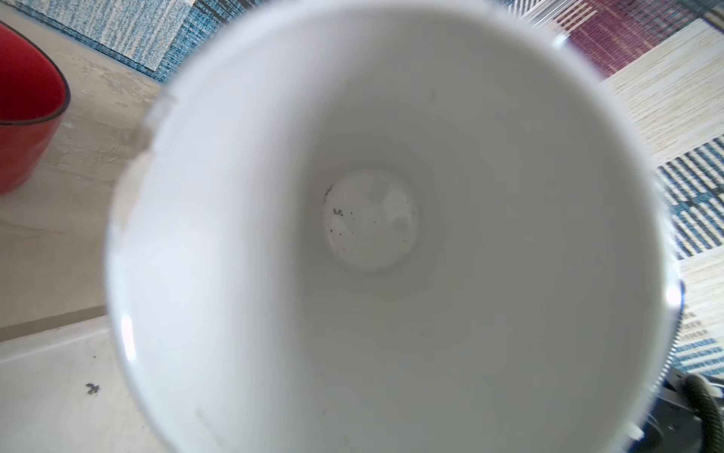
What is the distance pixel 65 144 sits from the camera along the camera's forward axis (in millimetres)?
239

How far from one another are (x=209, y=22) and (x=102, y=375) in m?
0.426

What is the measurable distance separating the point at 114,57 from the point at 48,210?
270 mm

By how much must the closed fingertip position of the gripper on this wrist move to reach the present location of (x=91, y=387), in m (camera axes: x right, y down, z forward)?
(-0.178, 0.059, 0.082)

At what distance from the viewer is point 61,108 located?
169 mm

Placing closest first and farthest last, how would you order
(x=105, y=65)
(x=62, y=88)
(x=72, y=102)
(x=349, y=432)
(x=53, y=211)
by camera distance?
(x=349, y=432) < (x=62, y=88) < (x=53, y=211) < (x=72, y=102) < (x=105, y=65)

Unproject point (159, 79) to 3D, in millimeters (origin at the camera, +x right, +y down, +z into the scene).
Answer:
(-298, -208, 403)

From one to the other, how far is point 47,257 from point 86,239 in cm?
2.7

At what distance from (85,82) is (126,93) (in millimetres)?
40

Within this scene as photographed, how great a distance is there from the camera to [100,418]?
0.173 meters

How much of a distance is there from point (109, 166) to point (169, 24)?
22.7 cm

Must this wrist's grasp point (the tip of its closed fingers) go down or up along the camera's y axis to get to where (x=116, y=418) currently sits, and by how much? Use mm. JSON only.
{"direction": "down", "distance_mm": 82}

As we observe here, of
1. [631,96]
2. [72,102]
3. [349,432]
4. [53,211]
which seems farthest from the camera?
[631,96]

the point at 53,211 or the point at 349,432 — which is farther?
the point at 53,211

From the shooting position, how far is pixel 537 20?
64.9 centimetres

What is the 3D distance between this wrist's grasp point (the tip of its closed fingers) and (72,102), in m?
0.370

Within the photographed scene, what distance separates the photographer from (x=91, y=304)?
199 mm

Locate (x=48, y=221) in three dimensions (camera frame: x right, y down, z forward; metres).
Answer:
(-0.240, 0.002, 0.203)

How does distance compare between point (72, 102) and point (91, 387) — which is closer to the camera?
point (91, 387)

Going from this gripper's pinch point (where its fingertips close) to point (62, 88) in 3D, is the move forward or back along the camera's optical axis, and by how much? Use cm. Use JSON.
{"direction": "forward", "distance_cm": 8.2}

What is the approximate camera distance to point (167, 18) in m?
0.351

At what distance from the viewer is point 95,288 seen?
0.675 feet

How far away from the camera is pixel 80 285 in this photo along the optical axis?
199 mm

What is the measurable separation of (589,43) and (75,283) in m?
0.967

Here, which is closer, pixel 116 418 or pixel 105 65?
pixel 116 418

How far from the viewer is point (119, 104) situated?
305mm

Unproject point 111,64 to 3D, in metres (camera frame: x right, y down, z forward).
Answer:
(-0.304, -0.186, 0.325)
